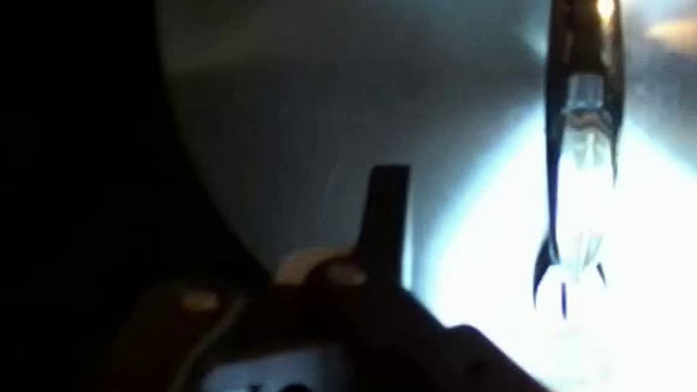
[request] For this image, determine the depth of the spot at (559,231).
1) 0.361 meters
2) 0.251 meters
3) 0.519 meters
4) 0.174 meters
[reply] 4)
[request] Depth reading at the spot at (288,228)?
1) 0.226 meters
2) 0.107 meters
[reply] 1)
[request] Tell me the distance from the viewpoint to the spot at (589,76).
1) 0.722 meters
2) 0.338 meters
3) 0.158 meters
[reply] 3)
[request] In this image, which is closer: the spot at (536,220) or the spot at (557,60)?
1) the spot at (557,60)
2) the spot at (536,220)
[reply] 1)
[request] What's the spatial distance between the spot at (559,231) and the spot at (668,161)?
1) 0.039 meters
2) 0.069 meters
[reply] 1)
[request] what is distance of the spot at (668,161) to the camera
1) 0.322 meters
2) 0.195 meters
[reply] 2)
[request] Is the spot at (313,63) less than 0.4 meters from the camera?
1) Yes
2) No
[reply] 1)
[request] Not the pixel distance, the real one: how far is the spot at (536,220) from the spot at (589,76)?
1) 0.030 meters
2) 0.042 meters
3) 0.059 meters
4) 0.084 meters
[reply] 3)
